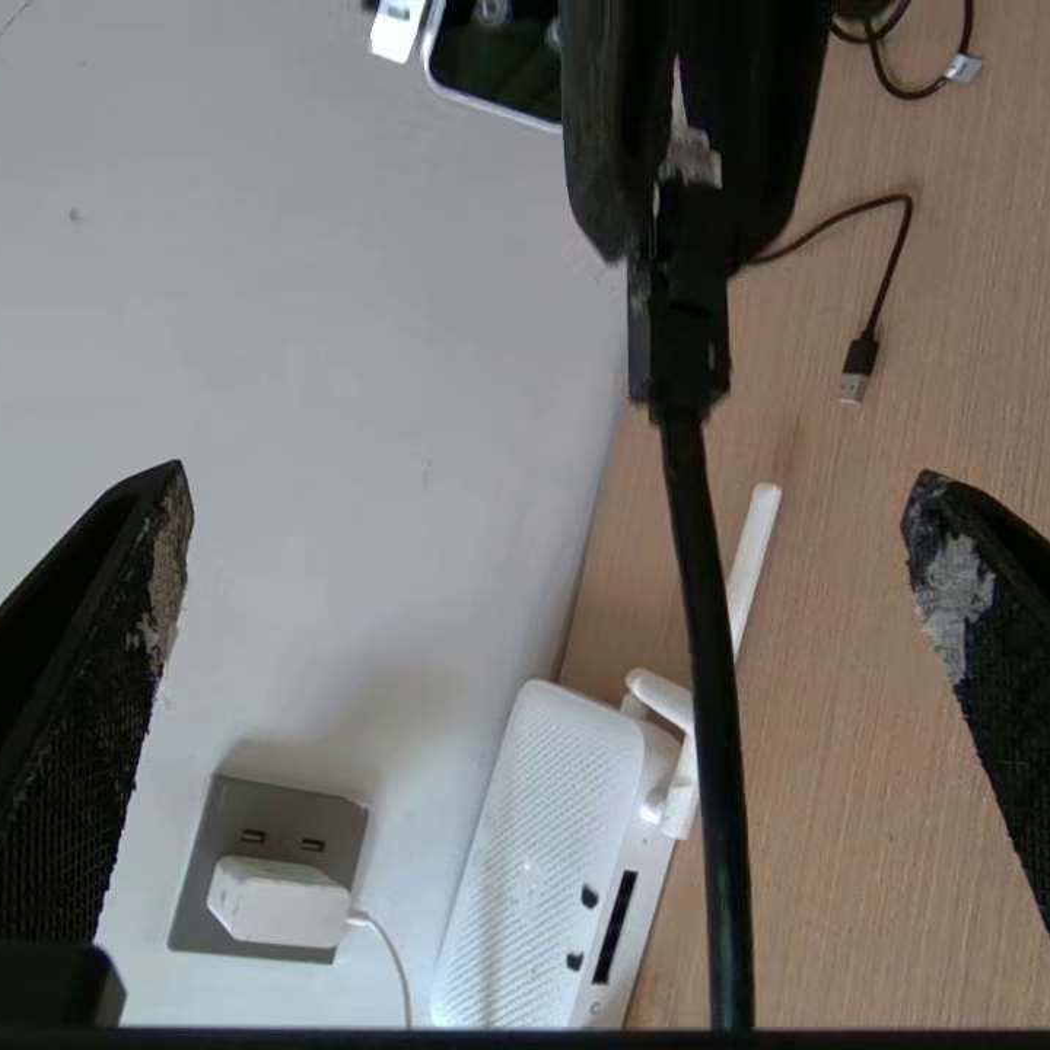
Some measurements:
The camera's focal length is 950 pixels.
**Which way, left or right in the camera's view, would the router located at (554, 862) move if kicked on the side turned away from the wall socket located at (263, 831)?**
Left

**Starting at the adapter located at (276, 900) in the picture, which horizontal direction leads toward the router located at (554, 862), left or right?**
Right

